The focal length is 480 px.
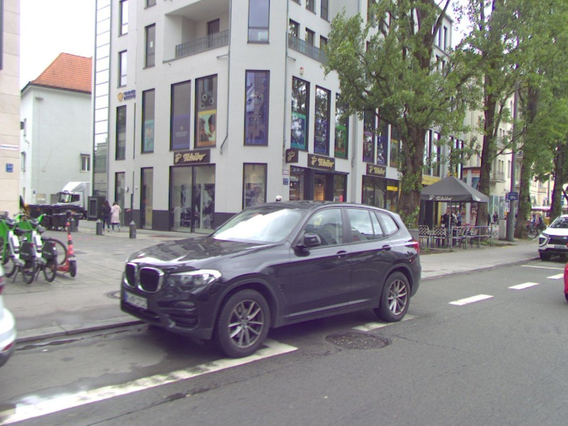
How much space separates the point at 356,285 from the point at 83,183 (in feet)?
138

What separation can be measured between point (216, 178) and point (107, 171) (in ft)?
40.3

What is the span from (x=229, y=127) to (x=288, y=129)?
293 cm

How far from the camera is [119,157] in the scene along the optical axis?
3122 cm

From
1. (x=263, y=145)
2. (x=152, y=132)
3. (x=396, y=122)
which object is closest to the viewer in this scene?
(x=396, y=122)

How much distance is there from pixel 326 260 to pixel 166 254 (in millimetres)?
1933

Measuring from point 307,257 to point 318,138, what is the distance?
20.8m

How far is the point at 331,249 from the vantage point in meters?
5.85

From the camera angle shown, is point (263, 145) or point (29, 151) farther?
point (29, 151)

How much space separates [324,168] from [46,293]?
65.5 ft

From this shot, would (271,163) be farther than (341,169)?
No

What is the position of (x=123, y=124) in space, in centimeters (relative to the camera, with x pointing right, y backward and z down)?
(-1114, -3202, -591)

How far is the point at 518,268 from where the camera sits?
1425 cm

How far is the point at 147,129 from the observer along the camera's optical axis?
26.8 metres

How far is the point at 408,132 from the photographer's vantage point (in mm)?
18233

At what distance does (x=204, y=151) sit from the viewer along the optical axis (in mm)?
23766

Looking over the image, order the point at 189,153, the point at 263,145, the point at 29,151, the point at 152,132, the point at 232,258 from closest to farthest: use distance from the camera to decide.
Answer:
the point at 232,258
the point at 263,145
the point at 189,153
the point at 152,132
the point at 29,151

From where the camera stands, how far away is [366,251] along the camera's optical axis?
6.42m

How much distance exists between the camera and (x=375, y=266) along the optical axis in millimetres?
6628

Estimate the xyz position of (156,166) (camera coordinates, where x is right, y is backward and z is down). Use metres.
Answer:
(-7.20, -26.16, -2.53)

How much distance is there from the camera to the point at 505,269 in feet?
45.4

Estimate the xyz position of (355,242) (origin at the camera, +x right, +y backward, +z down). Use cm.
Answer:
(93, -645, 38)

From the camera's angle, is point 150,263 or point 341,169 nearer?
point 150,263
